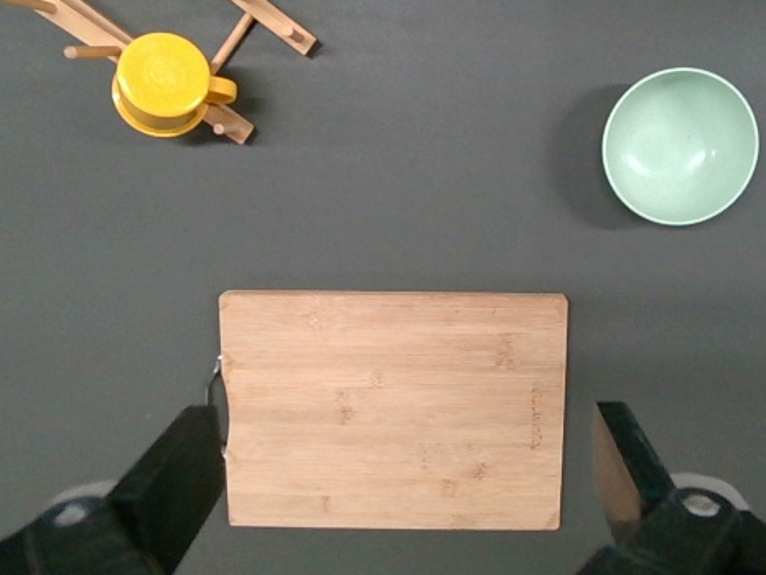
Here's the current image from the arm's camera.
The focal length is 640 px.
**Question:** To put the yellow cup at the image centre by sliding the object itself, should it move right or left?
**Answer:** right

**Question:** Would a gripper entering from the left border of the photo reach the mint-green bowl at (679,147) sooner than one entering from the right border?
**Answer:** no

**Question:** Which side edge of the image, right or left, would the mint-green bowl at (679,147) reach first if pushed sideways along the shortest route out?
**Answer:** right

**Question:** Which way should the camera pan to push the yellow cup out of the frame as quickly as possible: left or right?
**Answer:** right

